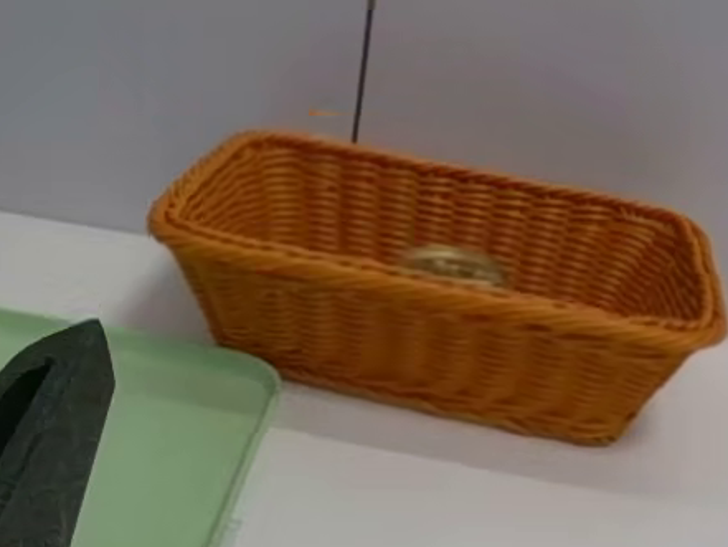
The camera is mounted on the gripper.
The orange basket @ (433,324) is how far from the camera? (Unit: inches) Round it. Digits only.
21

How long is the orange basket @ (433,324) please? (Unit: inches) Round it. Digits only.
11

